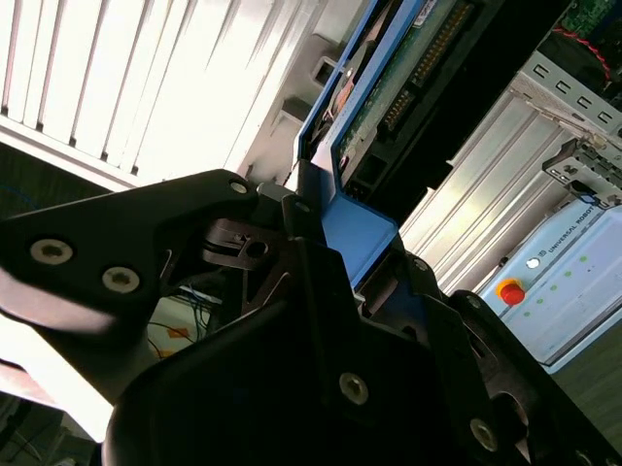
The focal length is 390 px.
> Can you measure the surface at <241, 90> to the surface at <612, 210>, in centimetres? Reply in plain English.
The 3D distance between the surface at <241, 90> and the surface at <612, 210> comes to 48.2 centimeters.
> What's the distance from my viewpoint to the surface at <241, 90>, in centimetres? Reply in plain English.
The camera is separated from the surface at <241, 90> by 44.1 centimeters.
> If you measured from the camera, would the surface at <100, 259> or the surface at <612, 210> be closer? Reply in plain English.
In this photo, of the surface at <100, 259> and the surface at <612, 210>, the one closer to the camera is the surface at <100, 259>.
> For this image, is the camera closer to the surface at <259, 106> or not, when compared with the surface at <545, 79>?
No.
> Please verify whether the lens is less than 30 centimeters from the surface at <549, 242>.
No.
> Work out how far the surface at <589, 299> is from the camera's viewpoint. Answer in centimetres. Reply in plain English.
Measured from the camera, the surface at <589, 299> is 56.7 centimeters away.
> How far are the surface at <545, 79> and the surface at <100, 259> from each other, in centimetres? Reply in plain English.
distance from the surface at <545, 79> to the surface at <100, 259> is roughly 30.7 centimeters
